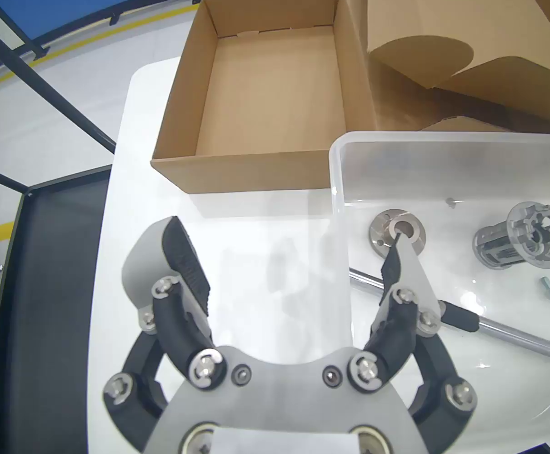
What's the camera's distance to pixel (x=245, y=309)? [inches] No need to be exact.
9 inches
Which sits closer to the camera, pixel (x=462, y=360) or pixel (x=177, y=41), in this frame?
pixel (x=462, y=360)
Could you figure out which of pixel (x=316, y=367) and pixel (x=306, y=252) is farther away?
pixel (x=306, y=252)
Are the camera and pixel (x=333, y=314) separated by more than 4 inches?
yes
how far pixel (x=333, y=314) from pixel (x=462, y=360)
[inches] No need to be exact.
5 inches
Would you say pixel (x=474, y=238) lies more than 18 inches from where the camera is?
no
